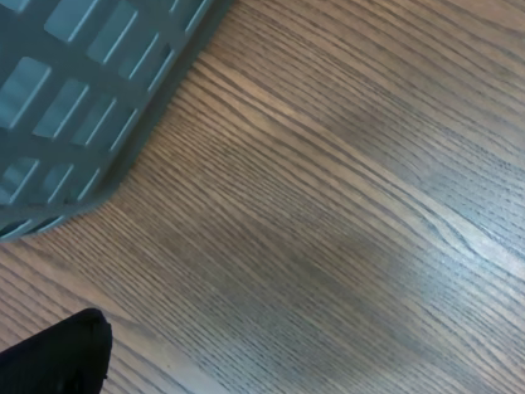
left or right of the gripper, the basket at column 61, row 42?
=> left
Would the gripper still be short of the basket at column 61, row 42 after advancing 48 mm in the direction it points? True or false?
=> True.
